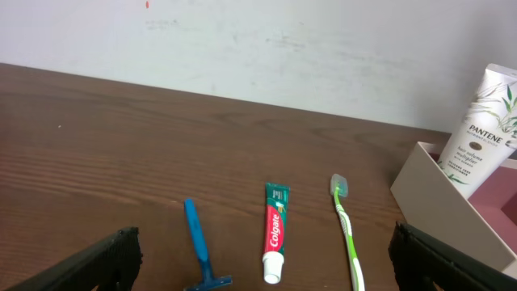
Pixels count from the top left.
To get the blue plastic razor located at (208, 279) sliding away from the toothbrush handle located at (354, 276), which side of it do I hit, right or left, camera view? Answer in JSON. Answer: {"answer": "right"}
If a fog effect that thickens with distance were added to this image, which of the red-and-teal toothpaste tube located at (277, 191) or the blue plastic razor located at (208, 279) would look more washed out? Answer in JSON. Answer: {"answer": "the red-and-teal toothpaste tube"}
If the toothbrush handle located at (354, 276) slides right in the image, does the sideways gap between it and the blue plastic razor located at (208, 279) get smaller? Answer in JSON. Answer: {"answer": "no"}
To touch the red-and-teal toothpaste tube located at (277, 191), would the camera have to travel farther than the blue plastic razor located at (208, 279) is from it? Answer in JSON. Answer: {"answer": "yes"}
